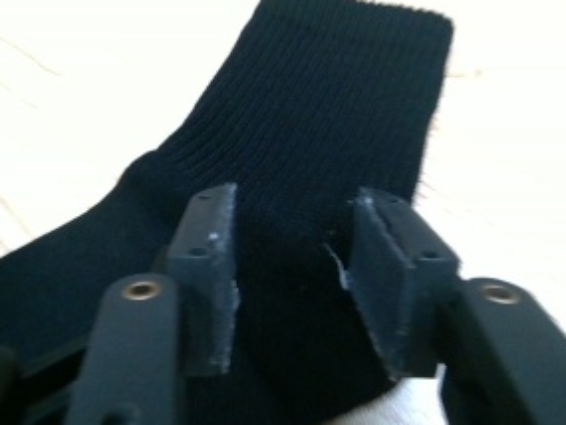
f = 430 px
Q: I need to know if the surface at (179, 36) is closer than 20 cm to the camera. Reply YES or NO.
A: YES
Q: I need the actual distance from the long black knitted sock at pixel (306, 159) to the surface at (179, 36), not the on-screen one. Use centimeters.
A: about 8.3 cm
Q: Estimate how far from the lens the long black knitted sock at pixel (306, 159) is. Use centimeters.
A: about 12.0 cm
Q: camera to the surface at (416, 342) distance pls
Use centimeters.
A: about 7.3 cm
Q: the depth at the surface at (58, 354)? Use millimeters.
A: about 61 mm
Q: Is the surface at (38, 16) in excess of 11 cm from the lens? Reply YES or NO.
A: YES
